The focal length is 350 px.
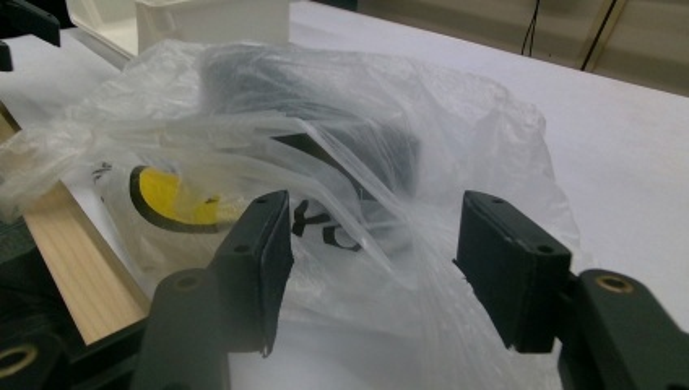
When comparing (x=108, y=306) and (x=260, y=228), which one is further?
(x=108, y=306)

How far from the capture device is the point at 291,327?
0.592ft

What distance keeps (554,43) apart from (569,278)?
1576mm

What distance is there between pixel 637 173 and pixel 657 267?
99 mm

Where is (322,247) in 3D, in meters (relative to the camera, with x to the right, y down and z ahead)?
(-0.011, 0.027, 0.177)

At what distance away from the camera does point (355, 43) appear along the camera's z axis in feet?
1.593

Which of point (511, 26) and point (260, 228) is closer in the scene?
point (260, 228)

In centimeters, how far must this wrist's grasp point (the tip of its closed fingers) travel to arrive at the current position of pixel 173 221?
11.1

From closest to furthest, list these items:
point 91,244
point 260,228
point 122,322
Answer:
1. point 260,228
2. point 122,322
3. point 91,244

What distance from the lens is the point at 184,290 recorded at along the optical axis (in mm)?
64

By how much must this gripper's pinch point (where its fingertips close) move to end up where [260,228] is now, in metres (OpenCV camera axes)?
(-0.028, 0.001, -0.031)

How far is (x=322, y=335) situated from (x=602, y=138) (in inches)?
11.69

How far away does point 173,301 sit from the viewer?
62 millimetres

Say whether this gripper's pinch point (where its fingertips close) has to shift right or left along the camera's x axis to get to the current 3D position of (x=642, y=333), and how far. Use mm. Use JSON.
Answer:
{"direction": "right", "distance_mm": 36}

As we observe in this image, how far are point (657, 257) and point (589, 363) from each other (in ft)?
0.690

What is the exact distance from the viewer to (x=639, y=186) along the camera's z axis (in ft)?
0.854

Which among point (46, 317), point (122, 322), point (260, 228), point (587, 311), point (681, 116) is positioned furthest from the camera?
point (681, 116)

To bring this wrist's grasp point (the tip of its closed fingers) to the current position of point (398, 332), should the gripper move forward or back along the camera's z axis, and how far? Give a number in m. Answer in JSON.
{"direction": "forward", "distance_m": 0.063}

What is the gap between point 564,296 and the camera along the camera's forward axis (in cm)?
6.9

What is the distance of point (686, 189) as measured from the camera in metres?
0.258

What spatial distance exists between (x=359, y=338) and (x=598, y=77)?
0.423 m

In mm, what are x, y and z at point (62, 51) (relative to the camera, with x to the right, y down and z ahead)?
(-381, -194, 475)

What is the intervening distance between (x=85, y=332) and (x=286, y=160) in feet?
0.464

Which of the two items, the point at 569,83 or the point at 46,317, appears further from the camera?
the point at 569,83

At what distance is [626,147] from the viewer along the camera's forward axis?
298 mm

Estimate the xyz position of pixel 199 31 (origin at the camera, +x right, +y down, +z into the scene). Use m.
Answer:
(-0.156, -0.176, 0.378)

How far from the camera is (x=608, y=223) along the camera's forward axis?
233 millimetres
